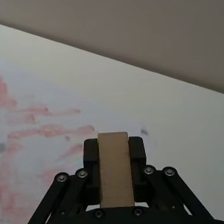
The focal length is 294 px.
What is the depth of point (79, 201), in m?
0.13
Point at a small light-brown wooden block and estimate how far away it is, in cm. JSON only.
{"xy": [113, 169], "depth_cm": 14.9}
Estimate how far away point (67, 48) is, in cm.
45.2
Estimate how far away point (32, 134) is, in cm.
32.5
